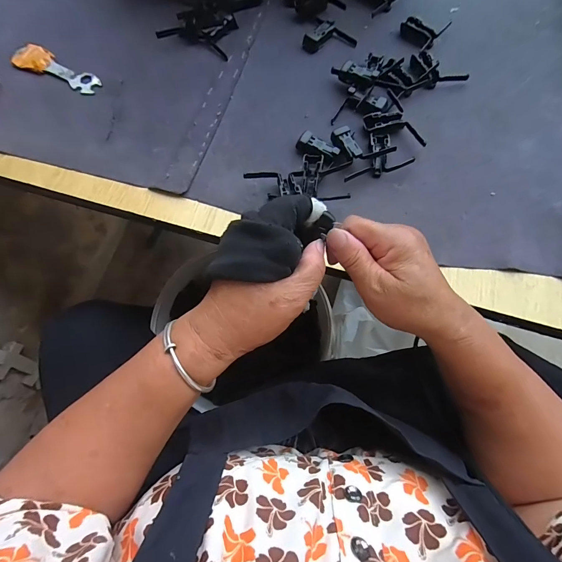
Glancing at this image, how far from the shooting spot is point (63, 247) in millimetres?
680

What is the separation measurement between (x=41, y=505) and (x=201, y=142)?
1.133 feet

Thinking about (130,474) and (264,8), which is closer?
(130,474)

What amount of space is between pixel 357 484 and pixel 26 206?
0.67 m

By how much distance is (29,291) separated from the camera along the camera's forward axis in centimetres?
63.3

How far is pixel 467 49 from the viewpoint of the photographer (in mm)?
424

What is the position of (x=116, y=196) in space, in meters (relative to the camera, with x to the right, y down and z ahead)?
(-0.177, -0.091, 0.350)

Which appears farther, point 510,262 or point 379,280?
point 510,262

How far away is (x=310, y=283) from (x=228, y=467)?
14.6 centimetres

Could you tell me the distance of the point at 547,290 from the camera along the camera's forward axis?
31.4 centimetres

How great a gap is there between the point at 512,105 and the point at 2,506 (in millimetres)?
598

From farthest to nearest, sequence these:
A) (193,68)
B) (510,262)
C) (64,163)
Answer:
(193,68) > (64,163) > (510,262)

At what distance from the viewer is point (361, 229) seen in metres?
0.24

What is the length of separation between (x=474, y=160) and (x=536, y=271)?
13.8 centimetres

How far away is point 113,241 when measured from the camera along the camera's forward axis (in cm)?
83.0

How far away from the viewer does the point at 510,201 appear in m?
0.34

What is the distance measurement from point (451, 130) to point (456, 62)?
113 mm

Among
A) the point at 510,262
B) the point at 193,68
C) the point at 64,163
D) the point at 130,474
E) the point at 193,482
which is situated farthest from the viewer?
the point at 193,68

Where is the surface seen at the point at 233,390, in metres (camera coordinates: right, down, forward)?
(-0.082, 0.188, 0.561)

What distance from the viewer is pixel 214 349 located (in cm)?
22.2

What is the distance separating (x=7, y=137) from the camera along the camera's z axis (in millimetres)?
371

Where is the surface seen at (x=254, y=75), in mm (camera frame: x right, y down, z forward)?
(-33, -254, 402)
